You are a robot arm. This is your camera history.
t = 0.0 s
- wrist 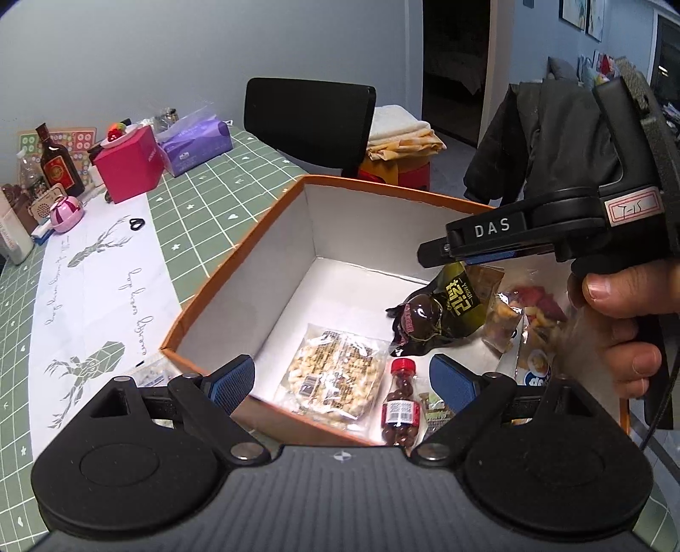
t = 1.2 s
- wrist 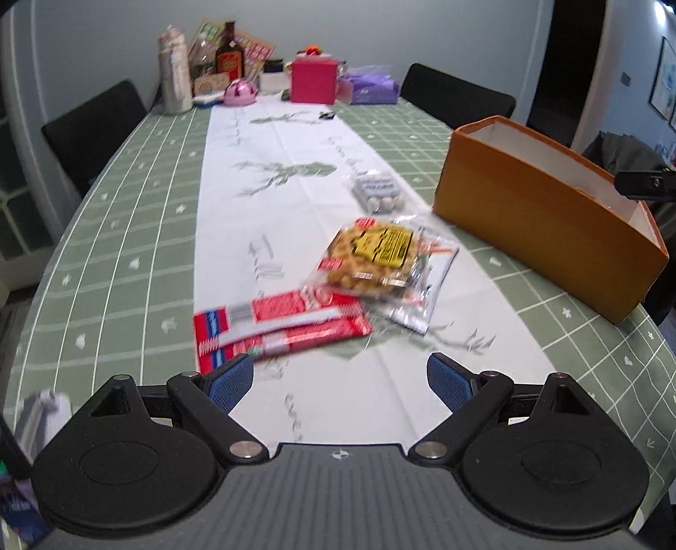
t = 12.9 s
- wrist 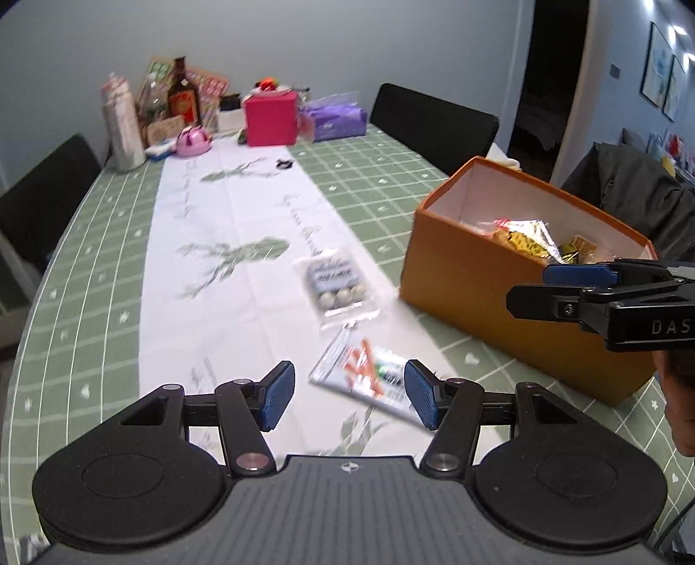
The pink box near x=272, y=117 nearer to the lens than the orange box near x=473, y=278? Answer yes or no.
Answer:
No
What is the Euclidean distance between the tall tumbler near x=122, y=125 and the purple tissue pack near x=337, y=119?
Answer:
0.518 metres
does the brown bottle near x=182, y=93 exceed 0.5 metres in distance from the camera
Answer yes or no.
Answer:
Yes
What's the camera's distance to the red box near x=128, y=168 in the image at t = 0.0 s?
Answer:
0.508 metres
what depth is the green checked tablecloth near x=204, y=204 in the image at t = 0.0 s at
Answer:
0.493 metres
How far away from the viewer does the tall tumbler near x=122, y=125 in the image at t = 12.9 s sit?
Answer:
0.535 metres
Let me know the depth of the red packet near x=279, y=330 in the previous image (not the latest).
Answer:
0.236 metres
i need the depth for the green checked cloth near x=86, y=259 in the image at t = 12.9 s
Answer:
0.388 metres
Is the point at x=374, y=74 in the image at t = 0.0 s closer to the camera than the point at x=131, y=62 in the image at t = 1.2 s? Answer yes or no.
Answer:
No
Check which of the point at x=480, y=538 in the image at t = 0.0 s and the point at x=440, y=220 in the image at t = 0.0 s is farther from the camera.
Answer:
The point at x=440, y=220 in the image at t = 0.0 s
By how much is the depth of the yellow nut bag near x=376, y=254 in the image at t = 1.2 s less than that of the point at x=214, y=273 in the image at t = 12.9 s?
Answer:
0.105 metres
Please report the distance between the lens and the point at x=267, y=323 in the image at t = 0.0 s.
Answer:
0.302 metres
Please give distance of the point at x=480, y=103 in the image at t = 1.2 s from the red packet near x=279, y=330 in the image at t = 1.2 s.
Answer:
0.814 metres
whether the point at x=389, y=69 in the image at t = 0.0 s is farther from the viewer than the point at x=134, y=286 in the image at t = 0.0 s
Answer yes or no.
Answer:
Yes
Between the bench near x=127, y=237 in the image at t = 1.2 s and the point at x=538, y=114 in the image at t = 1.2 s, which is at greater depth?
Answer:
The point at x=538, y=114 in the image at t = 1.2 s
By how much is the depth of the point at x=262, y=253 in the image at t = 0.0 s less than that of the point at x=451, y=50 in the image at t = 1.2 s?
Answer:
0.682 metres
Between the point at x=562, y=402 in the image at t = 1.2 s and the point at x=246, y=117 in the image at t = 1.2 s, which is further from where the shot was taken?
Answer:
The point at x=246, y=117 in the image at t = 1.2 s
